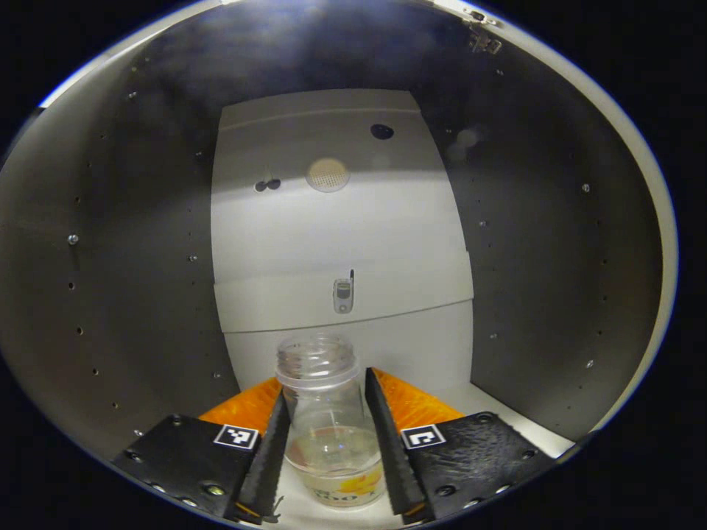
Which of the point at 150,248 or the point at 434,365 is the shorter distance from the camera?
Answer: That's the point at 150,248.
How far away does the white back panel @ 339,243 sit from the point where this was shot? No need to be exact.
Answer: Around 27 centimetres.
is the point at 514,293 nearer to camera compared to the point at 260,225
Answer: yes
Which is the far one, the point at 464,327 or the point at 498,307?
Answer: Looks like the point at 464,327.
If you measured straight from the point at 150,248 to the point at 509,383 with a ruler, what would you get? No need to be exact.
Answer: About 40 centimetres.
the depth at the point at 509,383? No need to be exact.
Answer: The camera is 19 centimetres from the point at 509,383.
